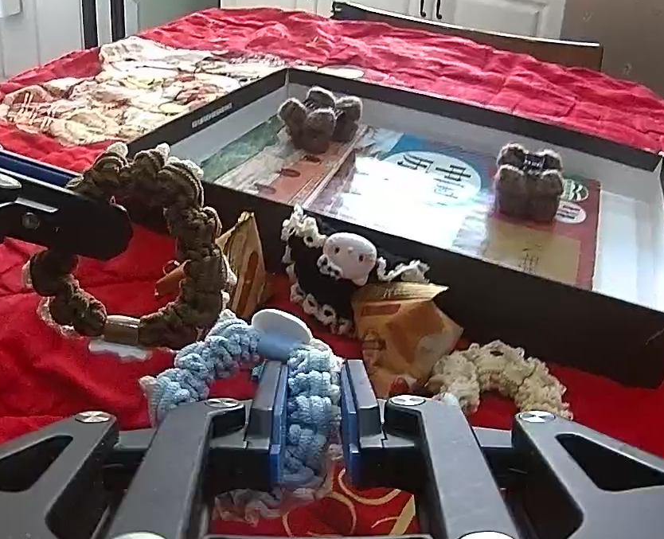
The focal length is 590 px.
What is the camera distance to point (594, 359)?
251mm

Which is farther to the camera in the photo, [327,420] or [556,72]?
[556,72]

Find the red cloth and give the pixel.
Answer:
[146,281]

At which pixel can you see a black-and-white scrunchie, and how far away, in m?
[335,264], 0.251 m

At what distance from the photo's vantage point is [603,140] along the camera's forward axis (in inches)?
15.86

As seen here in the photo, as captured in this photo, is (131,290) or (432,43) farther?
(432,43)

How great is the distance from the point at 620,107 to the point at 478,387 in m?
0.516

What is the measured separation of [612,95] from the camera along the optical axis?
0.623 m

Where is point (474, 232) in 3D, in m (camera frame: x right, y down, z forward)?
(0.084, -0.022, 0.344)

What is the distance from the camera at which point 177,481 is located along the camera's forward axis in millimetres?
70

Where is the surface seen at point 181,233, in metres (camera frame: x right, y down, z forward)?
(-0.049, -0.012, 0.191)

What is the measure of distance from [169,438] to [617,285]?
0.290 meters

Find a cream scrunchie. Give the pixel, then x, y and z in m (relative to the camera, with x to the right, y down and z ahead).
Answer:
[502,376], at (0.071, 0.045, 0.238)

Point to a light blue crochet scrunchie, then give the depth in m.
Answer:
(311, 376), 0.136 m

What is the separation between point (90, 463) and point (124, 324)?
127 mm

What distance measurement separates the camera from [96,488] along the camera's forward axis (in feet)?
0.249

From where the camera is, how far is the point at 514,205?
1.173ft

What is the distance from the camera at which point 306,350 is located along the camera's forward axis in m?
0.150

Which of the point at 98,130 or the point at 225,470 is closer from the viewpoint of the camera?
the point at 225,470

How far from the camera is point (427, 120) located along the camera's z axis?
0.452m

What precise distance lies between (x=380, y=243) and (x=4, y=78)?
3318 mm
